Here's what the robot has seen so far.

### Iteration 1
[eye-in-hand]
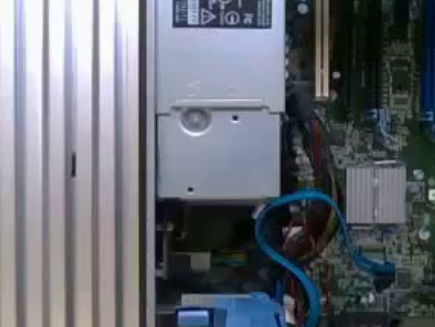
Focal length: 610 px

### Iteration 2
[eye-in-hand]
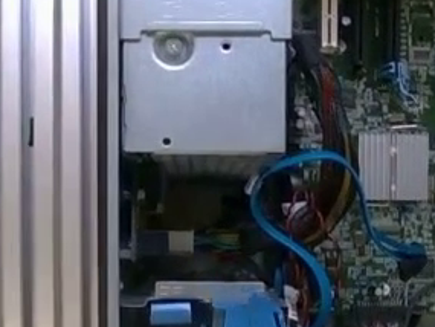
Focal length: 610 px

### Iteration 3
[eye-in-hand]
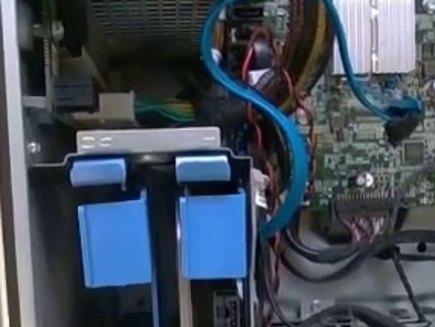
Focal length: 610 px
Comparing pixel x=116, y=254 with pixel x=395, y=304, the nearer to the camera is pixel x=116, y=254.
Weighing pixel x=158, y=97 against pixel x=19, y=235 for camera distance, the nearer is pixel x=19, y=235.
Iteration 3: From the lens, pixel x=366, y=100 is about 33.4 cm away.

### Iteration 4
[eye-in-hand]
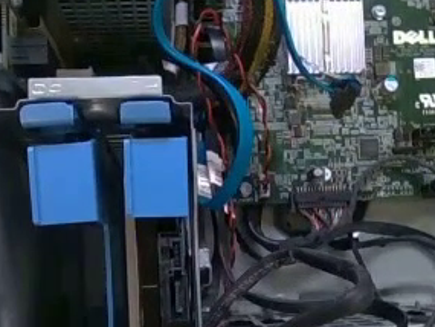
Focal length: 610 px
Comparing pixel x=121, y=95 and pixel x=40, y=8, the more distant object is pixel x=40, y=8.
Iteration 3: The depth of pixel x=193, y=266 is 18.7 cm.
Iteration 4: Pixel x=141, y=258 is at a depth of 20.2 cm.

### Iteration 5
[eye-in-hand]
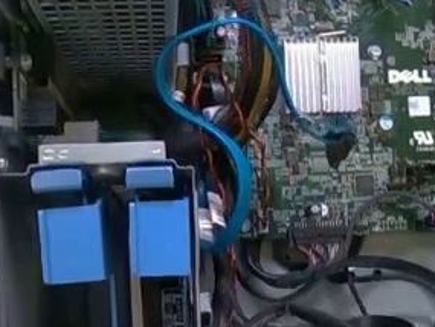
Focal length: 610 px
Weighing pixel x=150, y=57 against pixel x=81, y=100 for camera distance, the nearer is pixel x=150, y=57.
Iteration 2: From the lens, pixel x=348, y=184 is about 31.5 cm away.
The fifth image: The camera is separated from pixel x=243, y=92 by 30.2 cm.
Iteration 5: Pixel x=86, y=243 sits 20.7 cm from the camera.
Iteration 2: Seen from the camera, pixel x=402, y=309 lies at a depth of 37.3 cm.
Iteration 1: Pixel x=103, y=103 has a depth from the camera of 47.8 cm.
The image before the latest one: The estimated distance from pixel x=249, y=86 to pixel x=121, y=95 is 10.0 cm.
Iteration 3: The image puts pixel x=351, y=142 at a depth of 33.3 cm.
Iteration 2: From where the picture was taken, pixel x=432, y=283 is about 37.7 cm away.
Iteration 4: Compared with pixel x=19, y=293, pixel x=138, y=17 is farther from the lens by 5.6 cm.
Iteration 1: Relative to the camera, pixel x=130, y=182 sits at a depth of 47.0 cm.
